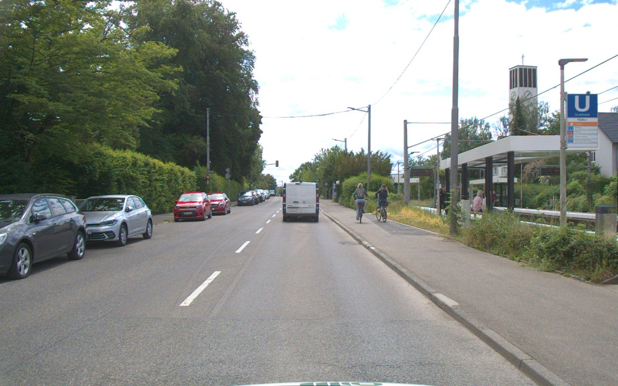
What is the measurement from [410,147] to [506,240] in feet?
82.8

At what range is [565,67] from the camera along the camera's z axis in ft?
39.8

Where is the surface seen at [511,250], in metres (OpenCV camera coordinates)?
(4.71, 1.38, 12.37)

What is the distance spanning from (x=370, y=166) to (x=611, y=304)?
41760mm

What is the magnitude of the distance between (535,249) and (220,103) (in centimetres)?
5820

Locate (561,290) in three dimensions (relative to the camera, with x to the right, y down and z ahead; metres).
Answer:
(3.85, 1.49, 8.07)

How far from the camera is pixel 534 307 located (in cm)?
668

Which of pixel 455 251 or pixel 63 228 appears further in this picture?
pixel 455 251

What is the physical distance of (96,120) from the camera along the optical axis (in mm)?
18088

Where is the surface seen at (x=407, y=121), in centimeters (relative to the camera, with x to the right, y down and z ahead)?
(671, -471, 3747)

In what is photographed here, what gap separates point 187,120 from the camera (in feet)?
206

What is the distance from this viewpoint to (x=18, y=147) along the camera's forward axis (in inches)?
695

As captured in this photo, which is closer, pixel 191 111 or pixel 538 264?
pixel 538 264

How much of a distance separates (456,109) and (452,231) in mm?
3880

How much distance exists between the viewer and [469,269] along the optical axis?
10.1 m

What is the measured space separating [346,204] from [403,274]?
42522mm

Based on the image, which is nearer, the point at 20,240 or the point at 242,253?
the point at 20,240

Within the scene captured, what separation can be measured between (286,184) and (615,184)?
70.7 feet

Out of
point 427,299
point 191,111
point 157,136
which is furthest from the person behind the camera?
point 191,111

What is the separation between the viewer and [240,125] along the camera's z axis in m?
67.5

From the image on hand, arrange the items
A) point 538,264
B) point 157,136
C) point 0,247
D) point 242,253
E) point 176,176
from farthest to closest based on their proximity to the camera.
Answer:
point 157,136 > point 176,176 > point 242,253 > point 538,264 > point 0,247

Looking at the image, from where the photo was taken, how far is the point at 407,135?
3747 cm

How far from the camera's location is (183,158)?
208 feet
